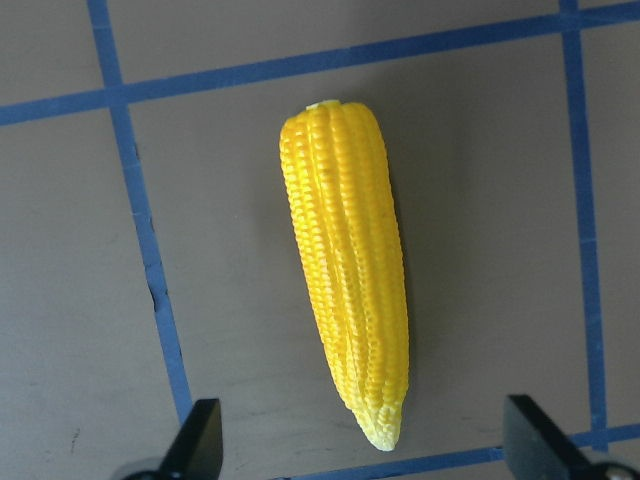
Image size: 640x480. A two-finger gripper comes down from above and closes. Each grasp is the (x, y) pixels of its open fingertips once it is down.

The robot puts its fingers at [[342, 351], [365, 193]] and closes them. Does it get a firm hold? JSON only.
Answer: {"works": false, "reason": "too_narrow"}

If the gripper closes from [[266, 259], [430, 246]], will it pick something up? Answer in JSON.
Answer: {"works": true}

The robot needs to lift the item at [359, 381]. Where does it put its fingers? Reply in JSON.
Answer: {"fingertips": [[289, 295], [421, 271]]}

